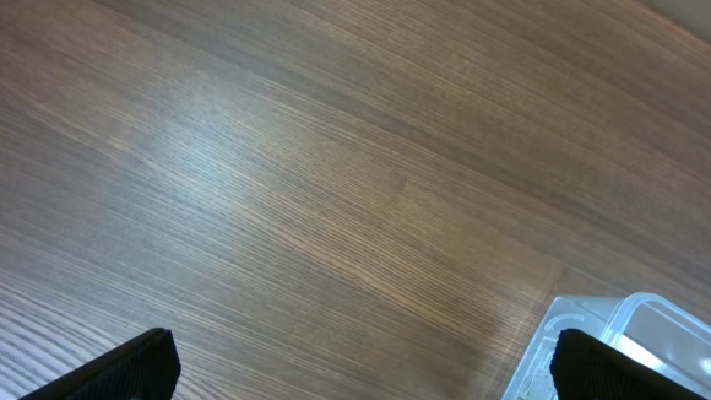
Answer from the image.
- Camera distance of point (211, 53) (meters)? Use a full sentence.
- The distance from the camera to point (211, 53) comes out to 0.350 m.
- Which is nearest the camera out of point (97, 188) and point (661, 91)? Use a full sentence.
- Between point (97, 188) and point (661, 91), the lens is nearest to point (97, 188).
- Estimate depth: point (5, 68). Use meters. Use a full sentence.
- The depth of point (5, 68) is 0.333 m.
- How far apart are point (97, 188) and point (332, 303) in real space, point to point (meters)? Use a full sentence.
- As the crow flies, point (97, 188) to point (332, 303) is 0.212 m.
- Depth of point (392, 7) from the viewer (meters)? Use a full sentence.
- Along the camera's viewing axis, point (392, 7) is 0.372 m out.
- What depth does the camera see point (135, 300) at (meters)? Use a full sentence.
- The camera is separated from point (135, 300) by 0.316 m.
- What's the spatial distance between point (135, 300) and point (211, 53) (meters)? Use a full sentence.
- As the crow flies, point (135, 300) to point (211, 53) is 0.214 m.
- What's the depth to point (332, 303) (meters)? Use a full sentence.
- Point (332, 303) sits 0.330 m from the camera.
